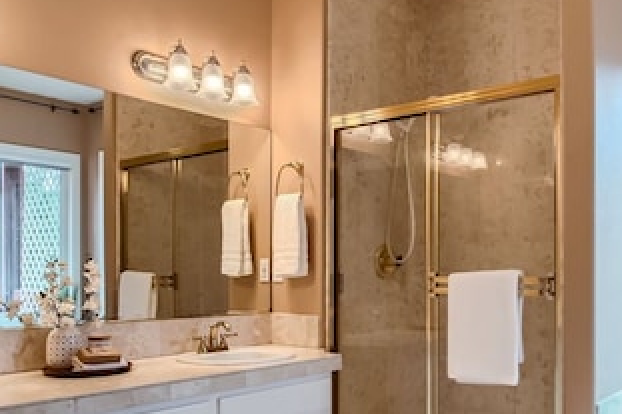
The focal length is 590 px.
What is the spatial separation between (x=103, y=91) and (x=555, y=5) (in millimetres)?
2261

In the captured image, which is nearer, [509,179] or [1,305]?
[1,305]

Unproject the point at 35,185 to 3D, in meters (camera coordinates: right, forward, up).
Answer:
(-1.01, 2.52, 0.06)

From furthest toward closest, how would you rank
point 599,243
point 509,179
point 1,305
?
1. point 509,179
2. point 1,305
3. point 599,243

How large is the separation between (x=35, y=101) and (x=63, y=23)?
0.34 m

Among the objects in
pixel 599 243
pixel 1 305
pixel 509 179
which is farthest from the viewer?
pixel 509 179

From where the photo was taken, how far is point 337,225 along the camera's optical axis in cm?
304

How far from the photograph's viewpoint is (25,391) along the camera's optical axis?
1934 mm

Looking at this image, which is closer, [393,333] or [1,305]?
[1,305]

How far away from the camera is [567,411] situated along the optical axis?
195 centimetres

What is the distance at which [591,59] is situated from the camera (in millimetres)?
1996

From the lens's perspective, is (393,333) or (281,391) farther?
(393,333)

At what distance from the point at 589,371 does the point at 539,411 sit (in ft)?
3.61

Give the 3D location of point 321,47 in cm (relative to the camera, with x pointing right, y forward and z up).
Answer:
(8, 307, 78)

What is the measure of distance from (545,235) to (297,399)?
1.30 m

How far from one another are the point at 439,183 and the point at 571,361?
1106mm

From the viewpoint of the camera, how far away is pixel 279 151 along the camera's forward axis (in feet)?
10.6

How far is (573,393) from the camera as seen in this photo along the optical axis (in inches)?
76.2

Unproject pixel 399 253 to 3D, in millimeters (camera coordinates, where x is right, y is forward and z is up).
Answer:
(470, 3044, -245)

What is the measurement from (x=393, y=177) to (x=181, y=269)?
44.1 inches

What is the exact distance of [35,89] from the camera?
254cm

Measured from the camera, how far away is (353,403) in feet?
9.83

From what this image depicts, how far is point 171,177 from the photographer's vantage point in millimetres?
2874
